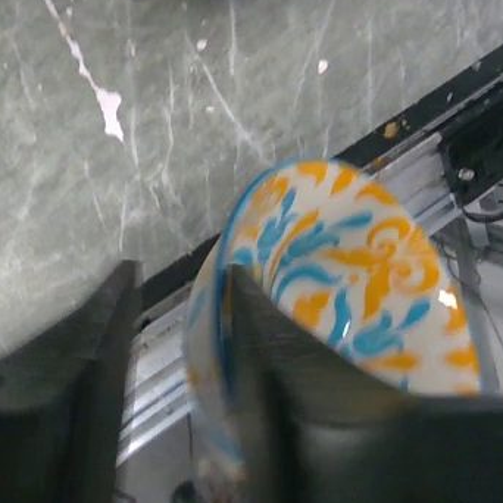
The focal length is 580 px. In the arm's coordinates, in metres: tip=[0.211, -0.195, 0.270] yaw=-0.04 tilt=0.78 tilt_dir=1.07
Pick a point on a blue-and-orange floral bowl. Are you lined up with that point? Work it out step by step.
Blue-and-orange floral bowl: pixel (328, 243)
Spot straight below the gripper: (35, 157)
Error right in the image ~ 0.062 m
Error up in the image ~ -0.007 m
Image right, in the arm's axes = (cos(yaw), sin(yaw)) = (cos(-0.04), sin(-0.04)) = (0.999, -0.040)
Image up, in the arm's axes = (-sin(yaw), cos(yaw)) = (0.040, 0.999)
Move = error right * image right + error up * image up = 0.062 * (0.999, -0.040) + (-0.007) * (0.040, 0.999) = (0.062, -0.009) m
New position = tip + move = (0.211, -0.195) + (0.062, -0.009) = (0.273, -0.204) m
Length of the move = sqrt(0.062**2 + (-0.009)**2) = 0.063 m
Lined up (within 0.02 m)? 0.063 >= 0.02, so no
